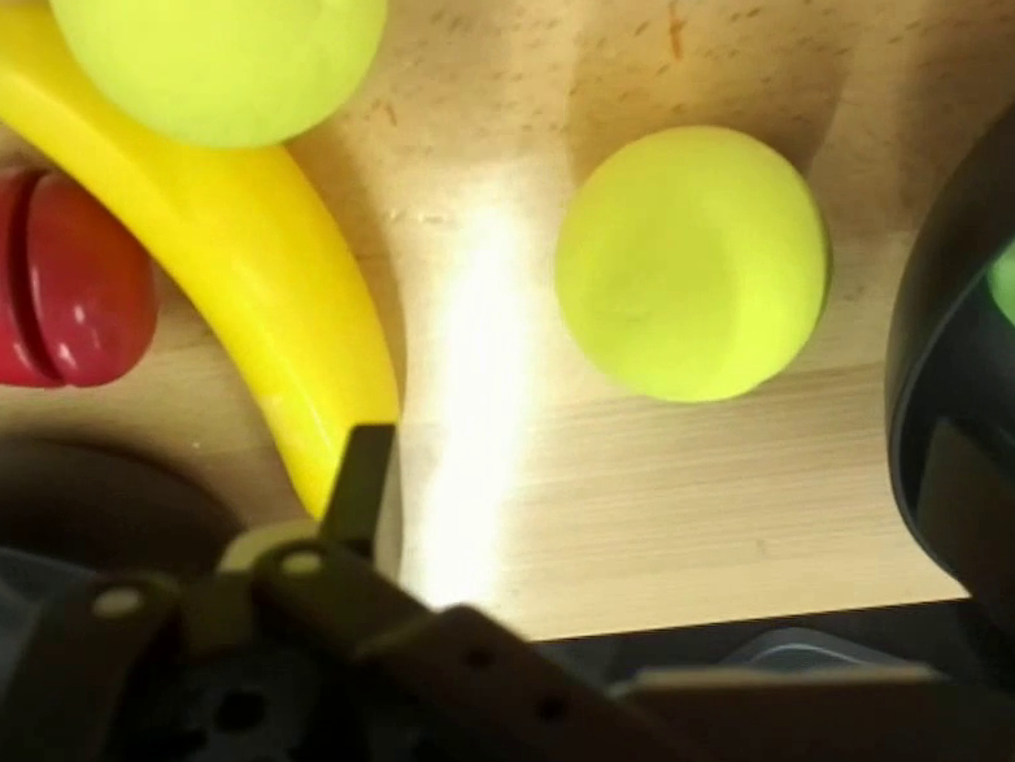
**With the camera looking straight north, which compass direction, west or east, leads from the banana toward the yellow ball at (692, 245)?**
East.

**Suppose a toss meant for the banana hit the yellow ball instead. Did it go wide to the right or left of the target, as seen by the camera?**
Right.

